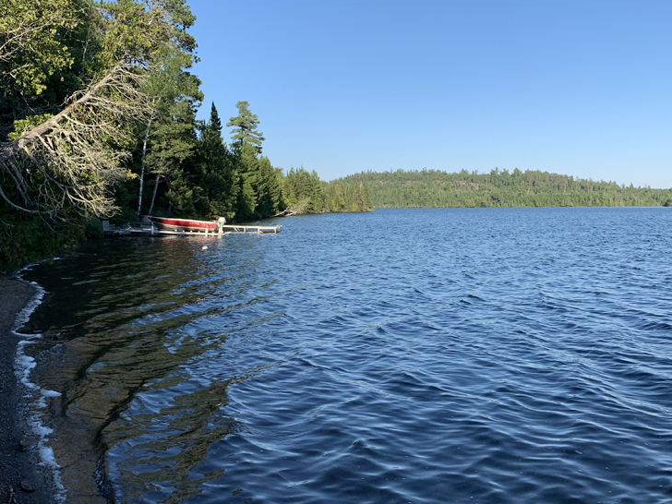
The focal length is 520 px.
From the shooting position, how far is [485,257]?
38.6 metres

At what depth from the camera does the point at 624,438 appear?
814 cm

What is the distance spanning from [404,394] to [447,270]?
20.7 metres

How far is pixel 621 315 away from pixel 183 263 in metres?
22.3

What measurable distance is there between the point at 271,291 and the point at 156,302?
516cm

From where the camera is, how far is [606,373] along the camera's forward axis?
1126 centimetres

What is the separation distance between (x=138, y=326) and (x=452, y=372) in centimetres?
902

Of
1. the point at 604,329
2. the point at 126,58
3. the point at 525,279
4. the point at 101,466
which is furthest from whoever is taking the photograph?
the point at 525,279

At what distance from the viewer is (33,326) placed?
46.8 ft

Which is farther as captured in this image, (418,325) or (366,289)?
(366,289)

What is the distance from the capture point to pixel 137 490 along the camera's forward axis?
6519 millimetres

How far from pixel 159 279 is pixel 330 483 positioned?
18.7 meters

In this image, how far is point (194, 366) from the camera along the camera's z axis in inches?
467

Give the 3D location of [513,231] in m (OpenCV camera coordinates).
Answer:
(26.81, -3.14, 77.08)

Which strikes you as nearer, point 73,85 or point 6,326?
point 6,326

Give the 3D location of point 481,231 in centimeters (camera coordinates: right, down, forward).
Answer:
(2208, -316, 7770)

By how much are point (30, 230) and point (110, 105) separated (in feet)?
21.2

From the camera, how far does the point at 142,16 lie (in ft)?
77.1

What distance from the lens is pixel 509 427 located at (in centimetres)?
857

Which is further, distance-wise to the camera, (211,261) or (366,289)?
(211,261)

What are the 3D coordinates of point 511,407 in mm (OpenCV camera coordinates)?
(3224, 2845, 9438)

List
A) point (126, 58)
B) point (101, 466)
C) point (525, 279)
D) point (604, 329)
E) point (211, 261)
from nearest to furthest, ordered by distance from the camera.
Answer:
1. point (101, 466)
2. point (604, 329)
3. point (126, 58)
4. point (525, 279)
5. point (211, 261)

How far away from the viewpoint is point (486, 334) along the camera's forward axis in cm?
1495
